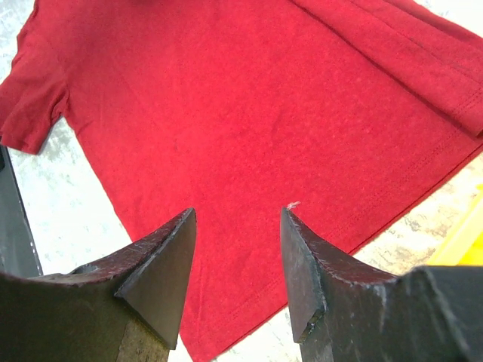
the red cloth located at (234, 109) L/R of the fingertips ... left
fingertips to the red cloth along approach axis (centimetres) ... 18.9
